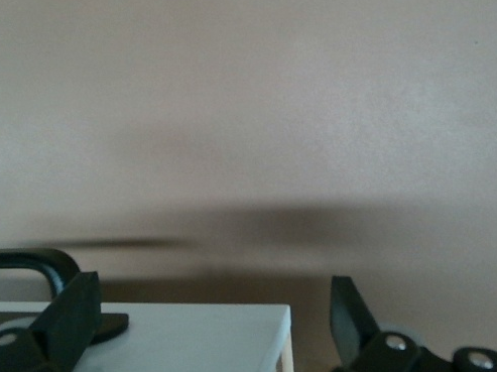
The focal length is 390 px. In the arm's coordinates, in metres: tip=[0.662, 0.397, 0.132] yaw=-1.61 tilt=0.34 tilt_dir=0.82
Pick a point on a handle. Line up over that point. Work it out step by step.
Handle: at (22, 259)
Spot straight below the gripper: (276, 239)
Gap right in the picture ≈ -0.143 m
Gap up in the picture ≈ -0.005 m
Picture right, in the arm's axes = (cos(yaw), sin(yaw)) = (cos(-1.61), sin(-1.61)) = (-0.039, -0.999)
Picture up, in the arm's axes = (-sin(yaw), cos(yaw)) = (0.999, -0.039)
Move = gap right × picture right + gap up × picture up = -0.143 × (-0.039, -0.999) + (-0.005) × (0.999, -0.039) = (0.001, 0.143) m
Goal = tip + move = (0.662, 0.397) + (0.001, 0.143) = (0.663, 0.540) m
Distance to move = √(0.001² + 0.143²) = 0.143 m
Lined up to begin with (within 0.02 m)? 0.143 ≥ 0.02, so no
